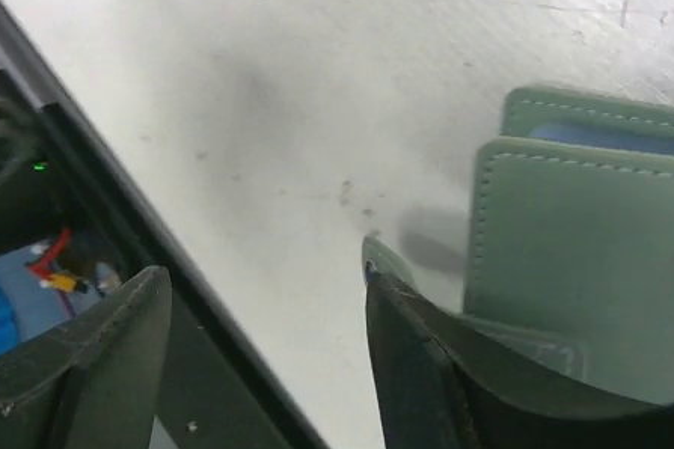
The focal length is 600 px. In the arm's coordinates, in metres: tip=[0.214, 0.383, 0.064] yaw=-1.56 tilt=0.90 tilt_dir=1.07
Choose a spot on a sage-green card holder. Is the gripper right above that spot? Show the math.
Sage-green card holder: at (618, 238)
Where the gripper would land: (417, 205)
Offset right in the image ≈ 0.066 m
Offset up in the image ≈ 0.029 m (measured parallel to the ground, though from here the point appears below the landing spot)
Image right, in the arm's axes = (cos(yaw), sin(yaw)) = (cos(-1.56), sin(-1.56)) = (0.011, -1.000)
Image up, in the arm's axes = (-sin(yaw), cos(yaw)) = (1.000, 0.011)
Move = offset right * image right + offset up * image up = 0.066 * (0.011, -1.000) + 0.029 * (1.000, 0.011) = (0.030, -0.066) m
Goal = tip + move = (0.214, 0.383) + (0.030, -0.066) = (0.244, 0.317) m
Distance to move = sqrt(0.030^2 + (-0.066)^2) = 0.072 m
Lined up (within 0.02 m)? 0.072 >= 0.02, so no
